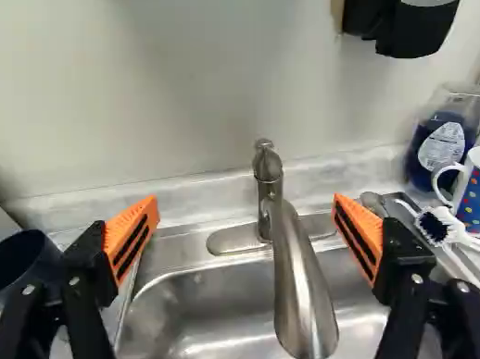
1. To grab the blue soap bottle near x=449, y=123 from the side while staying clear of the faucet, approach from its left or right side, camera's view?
Right.
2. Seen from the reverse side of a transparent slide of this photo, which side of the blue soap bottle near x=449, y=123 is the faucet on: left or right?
Right.
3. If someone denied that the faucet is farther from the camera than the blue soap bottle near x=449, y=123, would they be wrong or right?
Right.
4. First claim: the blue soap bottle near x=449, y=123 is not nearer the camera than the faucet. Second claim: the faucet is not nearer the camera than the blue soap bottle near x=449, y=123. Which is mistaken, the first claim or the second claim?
The second claim.
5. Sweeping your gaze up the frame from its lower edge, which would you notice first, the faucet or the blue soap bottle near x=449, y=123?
The faucet.
